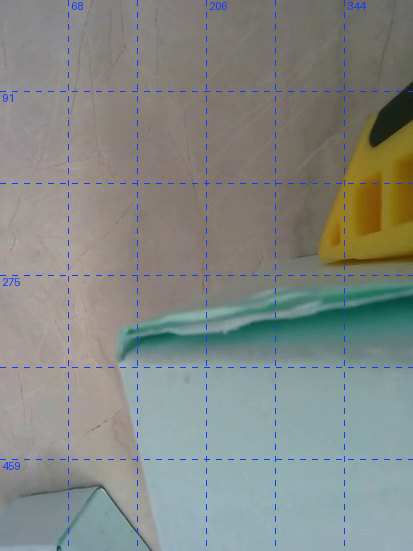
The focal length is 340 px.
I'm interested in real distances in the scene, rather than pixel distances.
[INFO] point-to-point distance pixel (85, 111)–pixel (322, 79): 9.2 cm
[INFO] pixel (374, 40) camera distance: 10.1 cm
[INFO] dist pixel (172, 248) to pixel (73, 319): 7.7 cm
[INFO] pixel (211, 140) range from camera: 12.6 cm
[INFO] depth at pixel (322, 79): 10.8 cm
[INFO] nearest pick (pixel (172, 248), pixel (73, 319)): Pixel (172, 248)
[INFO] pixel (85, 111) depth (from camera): 13.8 cm
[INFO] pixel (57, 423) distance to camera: 22.5 cm
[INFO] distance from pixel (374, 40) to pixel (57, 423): 25.8 cm
